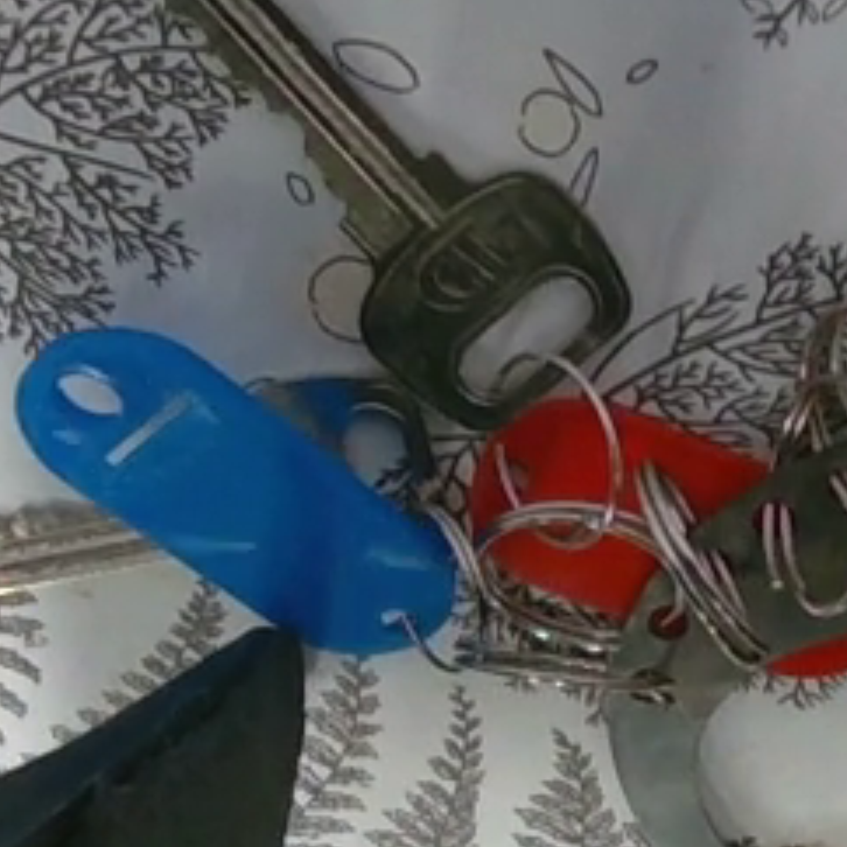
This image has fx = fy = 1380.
Question: how far apart the red tag at (x=554, y=446) and the bare key at (x=463, y=246)
Give it in m. Number only.
Answer: 0.022

Question: How wide does the hand have to open to take the blue tag at (x=127, y=418) in m? Number only.
Answer: 0.017

Question: how big is the blue tag at (x=127, y=418) lengthwise
Give it in m. Number only.
Answer: 0.048

